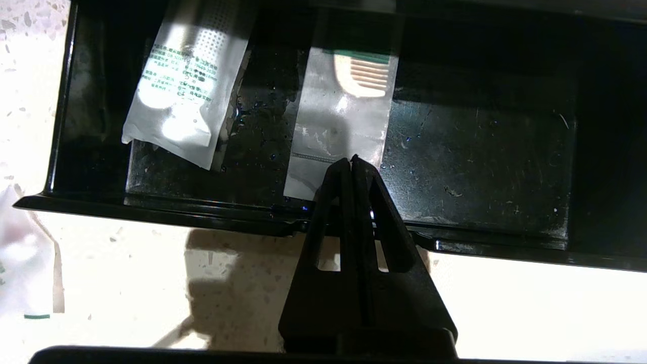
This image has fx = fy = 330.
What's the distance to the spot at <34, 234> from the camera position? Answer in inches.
5.8 in
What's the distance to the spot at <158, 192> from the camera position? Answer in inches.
6.0 in
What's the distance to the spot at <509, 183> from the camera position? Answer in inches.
5.9 in
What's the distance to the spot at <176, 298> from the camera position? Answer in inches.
6.1 in
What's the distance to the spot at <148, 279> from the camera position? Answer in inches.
6.1 in
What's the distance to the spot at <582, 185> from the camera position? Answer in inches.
5.7 in
